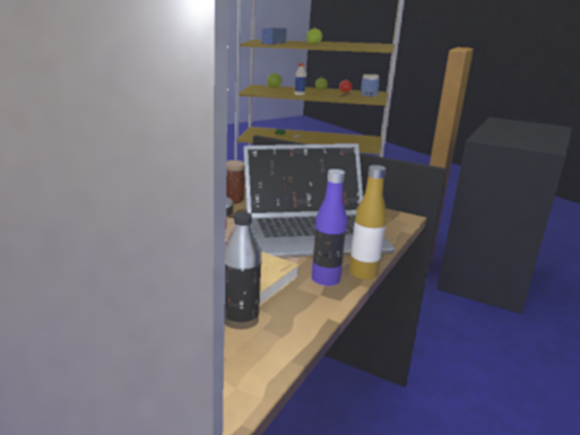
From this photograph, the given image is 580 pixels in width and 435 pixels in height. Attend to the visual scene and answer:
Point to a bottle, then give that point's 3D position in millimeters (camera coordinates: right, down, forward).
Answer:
(330, 233), at (77, 30, 1012)

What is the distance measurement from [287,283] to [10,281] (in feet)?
1.76

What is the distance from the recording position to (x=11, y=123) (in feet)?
1.83

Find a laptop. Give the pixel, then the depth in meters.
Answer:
(299,194), 1.353 meters

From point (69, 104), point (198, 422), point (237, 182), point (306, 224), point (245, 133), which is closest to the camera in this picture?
point (69, 104)

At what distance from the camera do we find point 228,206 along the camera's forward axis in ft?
4.35

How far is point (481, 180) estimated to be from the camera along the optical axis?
209.9 centimetres

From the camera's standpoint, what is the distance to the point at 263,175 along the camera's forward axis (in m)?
1.34

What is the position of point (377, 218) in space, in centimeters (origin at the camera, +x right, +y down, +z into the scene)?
(16.8, 0.2, 104.1)

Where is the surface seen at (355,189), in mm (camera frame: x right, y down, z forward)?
(170, -75, 1389)

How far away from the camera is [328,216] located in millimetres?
1004

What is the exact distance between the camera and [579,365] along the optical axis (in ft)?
6.34

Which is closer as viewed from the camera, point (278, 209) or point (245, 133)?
point (278, 209)

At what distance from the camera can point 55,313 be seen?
64.1 centimetres

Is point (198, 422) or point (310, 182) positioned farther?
point (310, 182)

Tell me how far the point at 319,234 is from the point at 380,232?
12.6 centimetres

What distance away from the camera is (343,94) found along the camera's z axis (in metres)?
2.56

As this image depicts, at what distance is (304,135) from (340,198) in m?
1.83

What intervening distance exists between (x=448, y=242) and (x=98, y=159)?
1.93m

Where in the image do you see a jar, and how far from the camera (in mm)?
(235,181), 1398 mm
